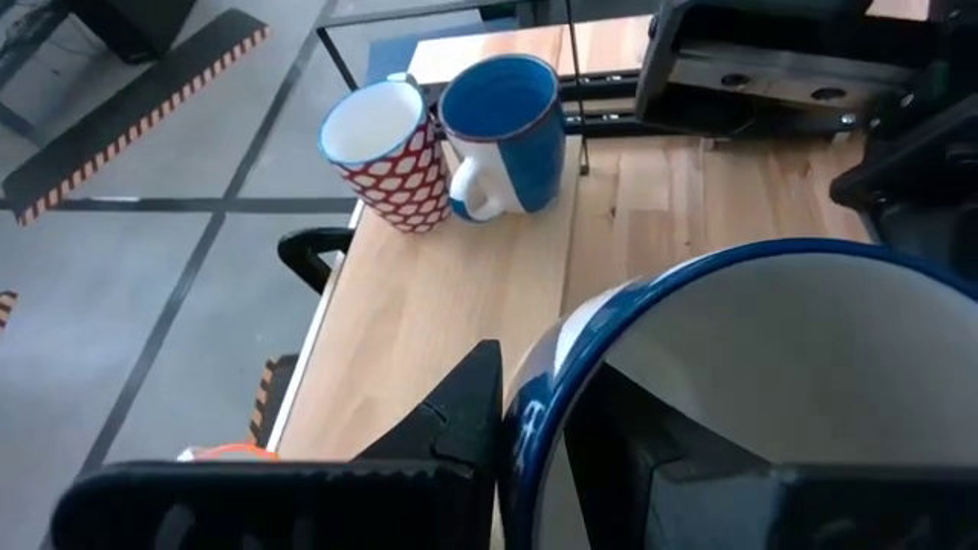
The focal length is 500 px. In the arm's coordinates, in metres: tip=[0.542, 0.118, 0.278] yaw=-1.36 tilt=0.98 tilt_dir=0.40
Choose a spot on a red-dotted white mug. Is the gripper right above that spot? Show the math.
Red-dotted white mug: pixel (382, 147)
Where the gripper would land: (618, 522)
Error right in the picture ≈ -0.126 m
Error up in the picture ≈ 0.237 m
Picture right, in the arm's axes = (cos(yaw), sin(yaw)) = (cos(-1.36), sin(-1.36)) = (0.209, -0.978)
Picture up, in the arm's axes = (-sin(yaw), cos(yaw)) = (0.978, 0.209)
Move = error right * picture right + error up * picture up = -0.126 * (0.209, -0.978) + 0.237 * (0.978, 0.209) = (0.205, 0.173) m
New position = tip + move = (0.542, 0.118) + (0.205, 0.173) = (0.747, 0.291) m
Length of the move = sqrt(0.205^2 + 0.173^2) = 0.268 m
Lined up (within 0.02 m)? 0.268 >= 0.02, so no
